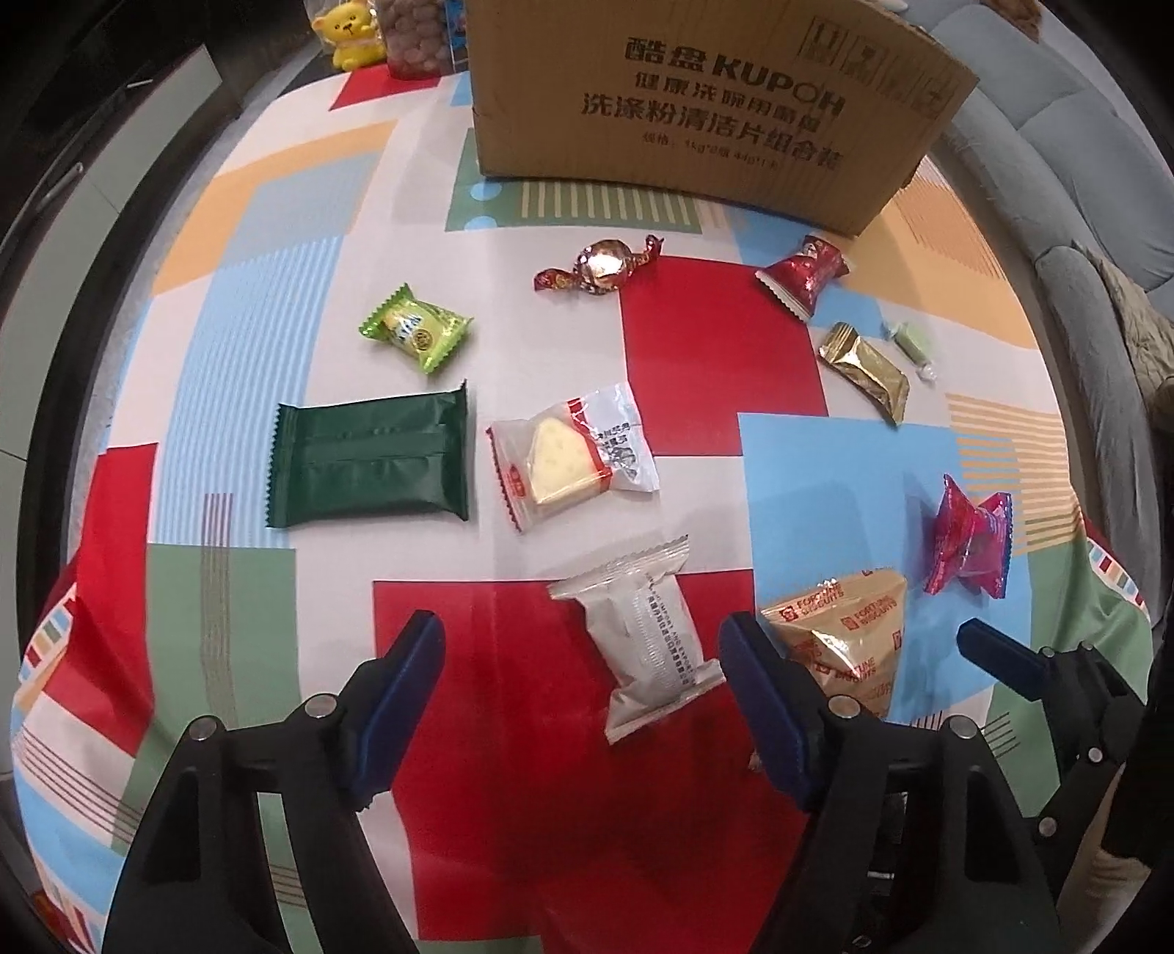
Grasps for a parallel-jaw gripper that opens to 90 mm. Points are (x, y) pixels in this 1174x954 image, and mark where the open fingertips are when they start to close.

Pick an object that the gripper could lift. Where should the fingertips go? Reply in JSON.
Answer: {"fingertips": [[569, 665], [707, 607]]}

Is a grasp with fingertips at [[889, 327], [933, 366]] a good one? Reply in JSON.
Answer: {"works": false, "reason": "slips"}

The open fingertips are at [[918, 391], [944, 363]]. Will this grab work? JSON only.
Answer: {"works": false, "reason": "slips"}

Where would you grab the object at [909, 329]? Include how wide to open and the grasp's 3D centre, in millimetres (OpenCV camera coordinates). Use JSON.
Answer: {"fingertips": [[878, 342], [931, 338]], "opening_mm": 55, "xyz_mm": [189, -92, 200]}

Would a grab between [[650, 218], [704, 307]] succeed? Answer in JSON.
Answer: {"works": false, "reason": "slips"}

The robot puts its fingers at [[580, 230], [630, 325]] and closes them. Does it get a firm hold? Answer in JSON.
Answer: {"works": true}

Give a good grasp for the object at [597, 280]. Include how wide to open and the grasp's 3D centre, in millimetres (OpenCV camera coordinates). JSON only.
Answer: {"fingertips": [[582, 244], [623, 307]], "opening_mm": 42, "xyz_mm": [9, -103, 189]}

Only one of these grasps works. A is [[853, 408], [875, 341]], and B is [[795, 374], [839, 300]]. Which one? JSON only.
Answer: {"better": "A", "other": "slips"}

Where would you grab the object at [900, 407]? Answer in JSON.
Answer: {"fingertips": [[852, 410], [878, 343]]}

